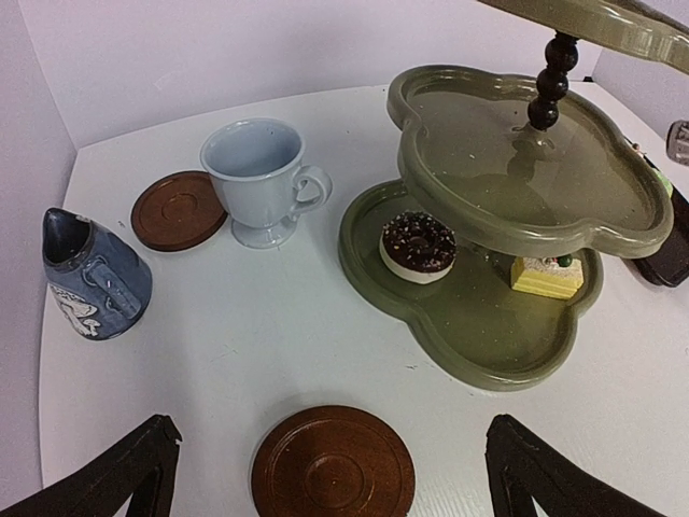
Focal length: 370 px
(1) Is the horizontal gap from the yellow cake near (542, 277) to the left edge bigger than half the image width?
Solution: yes
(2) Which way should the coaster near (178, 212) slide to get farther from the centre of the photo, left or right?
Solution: left
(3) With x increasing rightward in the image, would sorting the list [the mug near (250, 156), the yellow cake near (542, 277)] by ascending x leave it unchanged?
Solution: yes
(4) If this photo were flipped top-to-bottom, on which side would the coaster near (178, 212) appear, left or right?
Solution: left
